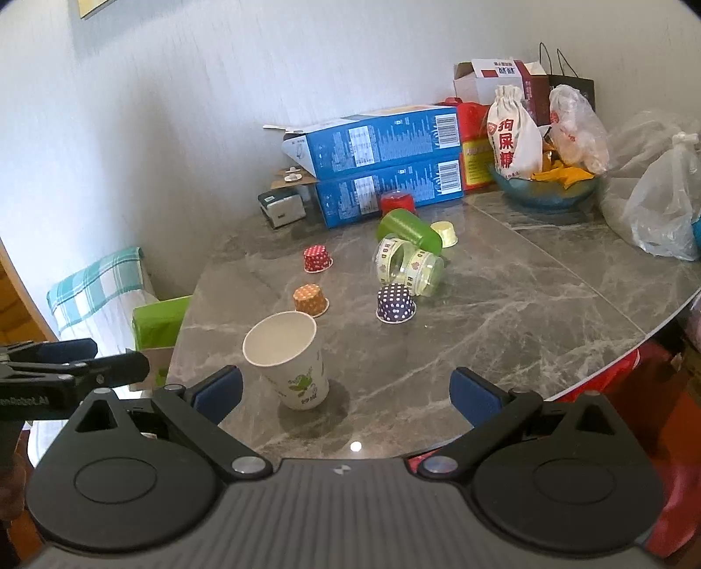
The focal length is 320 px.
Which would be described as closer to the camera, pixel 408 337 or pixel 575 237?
pixel 408 337

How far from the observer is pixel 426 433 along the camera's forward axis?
25.6cm

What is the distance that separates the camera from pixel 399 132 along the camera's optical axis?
582 millimetres

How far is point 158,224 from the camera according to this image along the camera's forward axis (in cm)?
83.8

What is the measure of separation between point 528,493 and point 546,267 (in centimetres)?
44.4

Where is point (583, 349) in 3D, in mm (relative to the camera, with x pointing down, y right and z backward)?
(61, 249, -273)

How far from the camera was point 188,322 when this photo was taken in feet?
1.651

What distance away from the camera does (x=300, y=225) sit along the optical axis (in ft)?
2.430

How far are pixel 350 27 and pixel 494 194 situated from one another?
57.8 centimetres

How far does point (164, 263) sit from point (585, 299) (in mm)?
1035

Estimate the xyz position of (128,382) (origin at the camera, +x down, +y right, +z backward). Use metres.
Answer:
(0.053, -0.125, -0.152)

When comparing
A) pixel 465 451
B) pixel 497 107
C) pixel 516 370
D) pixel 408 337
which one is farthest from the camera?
pixel 497 107

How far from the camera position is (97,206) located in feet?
2.504

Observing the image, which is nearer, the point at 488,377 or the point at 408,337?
the point at 488,377

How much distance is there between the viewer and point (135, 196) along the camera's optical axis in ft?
2.562

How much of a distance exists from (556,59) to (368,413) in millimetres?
1085

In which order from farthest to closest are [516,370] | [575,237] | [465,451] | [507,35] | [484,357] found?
1. [507,35]
2. [575,237]
3. [484,357]
4. [516,370]
5. [465,451]

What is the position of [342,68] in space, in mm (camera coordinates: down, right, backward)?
(-585, -8, -718)

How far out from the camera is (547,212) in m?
0.530

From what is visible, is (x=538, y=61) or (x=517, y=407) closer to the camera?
(x=517, y=407)

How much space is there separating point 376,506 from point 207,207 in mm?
932

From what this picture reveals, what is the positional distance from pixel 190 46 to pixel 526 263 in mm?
920

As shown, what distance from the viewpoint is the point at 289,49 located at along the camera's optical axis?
669 millimetres
